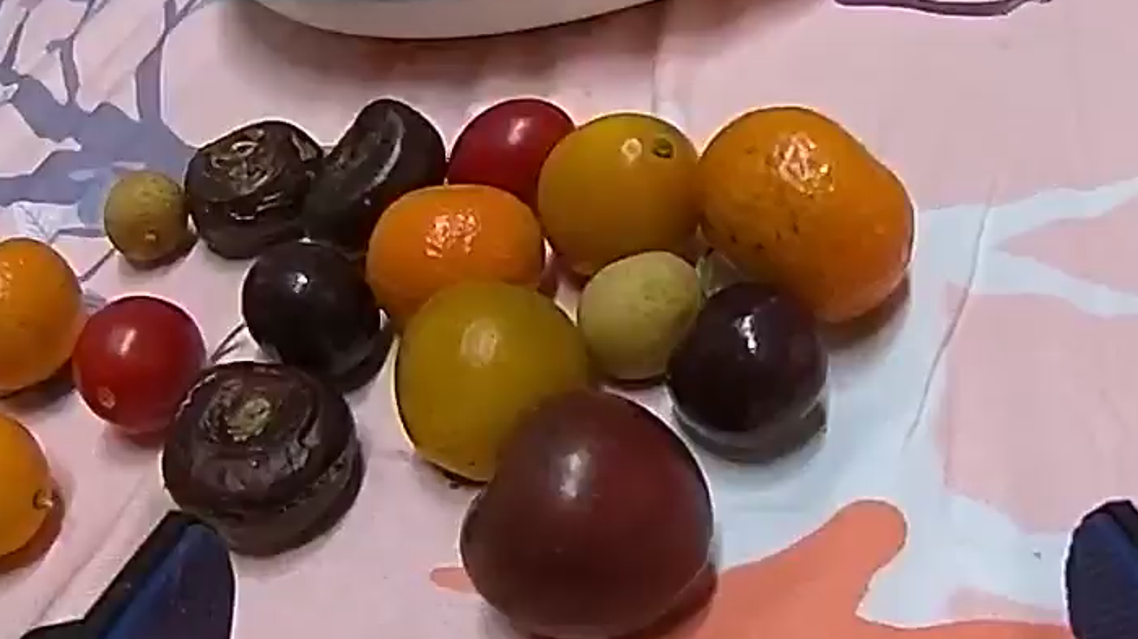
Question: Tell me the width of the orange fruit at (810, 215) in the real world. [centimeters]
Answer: Approximately 4.5 cm.

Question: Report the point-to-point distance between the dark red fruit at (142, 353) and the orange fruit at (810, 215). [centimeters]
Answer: About 14.3 cm, straight-line.

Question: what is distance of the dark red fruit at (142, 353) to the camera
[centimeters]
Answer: It's 19.6 cm away.

